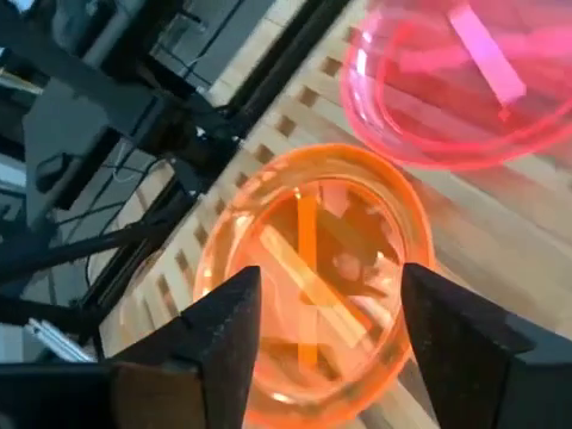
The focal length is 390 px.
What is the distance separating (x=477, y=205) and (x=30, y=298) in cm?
66.1

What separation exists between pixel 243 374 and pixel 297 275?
14.6 centimetres

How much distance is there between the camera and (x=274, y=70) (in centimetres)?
60.2

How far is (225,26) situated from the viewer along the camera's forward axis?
2.631 m

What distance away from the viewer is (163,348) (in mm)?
61

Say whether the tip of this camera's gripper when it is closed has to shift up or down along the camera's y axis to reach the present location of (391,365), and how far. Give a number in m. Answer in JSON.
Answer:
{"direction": "down", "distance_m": 0.047}

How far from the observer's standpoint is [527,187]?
0.562 ft

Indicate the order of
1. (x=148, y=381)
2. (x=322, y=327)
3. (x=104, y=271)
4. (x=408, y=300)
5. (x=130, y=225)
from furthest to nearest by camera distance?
(x=104, y=271)
(x=130, y=225)
(x=322, y=327)
(x=408, y=300)
(x=148, y=381)

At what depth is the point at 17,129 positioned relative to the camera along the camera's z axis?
3.099m

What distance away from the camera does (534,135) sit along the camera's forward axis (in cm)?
16.8

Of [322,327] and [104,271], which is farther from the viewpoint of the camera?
[104,271]

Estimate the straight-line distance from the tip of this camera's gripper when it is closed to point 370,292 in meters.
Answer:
0.095

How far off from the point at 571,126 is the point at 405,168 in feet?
0.255

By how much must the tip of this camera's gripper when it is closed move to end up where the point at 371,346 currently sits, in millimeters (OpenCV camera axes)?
(27, 44, 74)

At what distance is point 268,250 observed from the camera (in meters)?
0.249

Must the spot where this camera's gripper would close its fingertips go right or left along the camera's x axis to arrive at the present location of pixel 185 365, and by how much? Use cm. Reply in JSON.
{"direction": "left", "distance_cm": 2.8}

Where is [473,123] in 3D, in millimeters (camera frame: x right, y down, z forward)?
(96, -47, 194)

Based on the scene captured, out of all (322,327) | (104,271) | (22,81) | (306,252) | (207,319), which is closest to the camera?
(207,319)

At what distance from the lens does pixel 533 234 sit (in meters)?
0.163

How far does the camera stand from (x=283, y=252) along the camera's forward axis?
0.792 ft

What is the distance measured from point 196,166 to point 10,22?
0.289 m

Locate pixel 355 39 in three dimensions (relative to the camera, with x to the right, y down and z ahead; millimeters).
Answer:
(46, -115, 252)

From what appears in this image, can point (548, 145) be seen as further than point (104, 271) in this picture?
No

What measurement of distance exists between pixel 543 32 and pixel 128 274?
651 mm

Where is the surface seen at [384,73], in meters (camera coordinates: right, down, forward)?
(0.063, -0.090, 0.243)

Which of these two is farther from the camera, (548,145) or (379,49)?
(379,49)

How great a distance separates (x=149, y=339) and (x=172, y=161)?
24.84 inches
